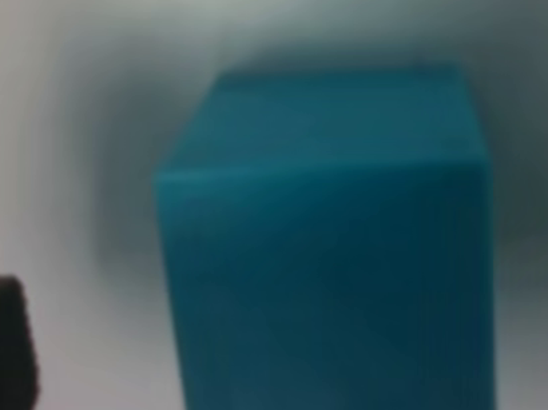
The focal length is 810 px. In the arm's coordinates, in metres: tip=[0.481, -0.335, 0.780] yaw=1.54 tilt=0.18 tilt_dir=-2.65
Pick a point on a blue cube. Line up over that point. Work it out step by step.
Blue cube: pixel (329, 247)
Spot straight below the gripper: (341, 303)
Error right in the image ≈ 0.000 m
Error up in the image ≈ 0.015 m
Image right, in the arm's axes = (cos(yaw), sin(yaw)) = (cos(1.54), sin(1.54)) = (0.031, 1.000)
Image up, in the arm's axes = (-sin(yaw), cos(yaw)) = (-1.000, 0.031)
Move = error right × image right + error up × image up = 0.000 × (0.031, 1.000) + 0.015 × (-1.000, 0.031) = (-0.015, 0.000) m
Target = tip + move = (0.481, -0.335) + (-0.015, 0.000) = (0.466, -0.335) m
Length of the move = √((-0.015)² + 0.000²) = 0.015 m
Already lined up (within 0.02 m)? 0.015 < 0.02, so yes
